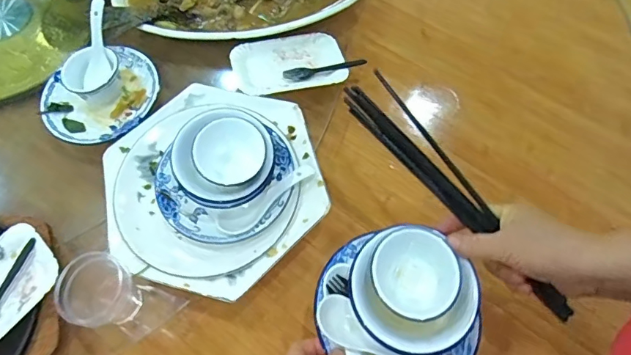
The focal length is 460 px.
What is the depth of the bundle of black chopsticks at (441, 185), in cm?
41.8
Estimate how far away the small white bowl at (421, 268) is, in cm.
42.5
